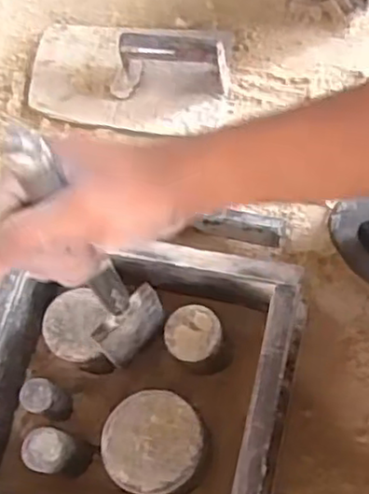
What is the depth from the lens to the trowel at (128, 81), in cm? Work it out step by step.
Edge pixels: (29, 77), (229, 86)
Physical size across the view ≈ 21.9 cm
Size in the image = √((229 - 29)² + (86 - 77)²) = 200 px
Focal length ≈ 660 px
Depth = focal length × physical size / size in the image = 660 × 21.9 / 200 = 72.3 cm
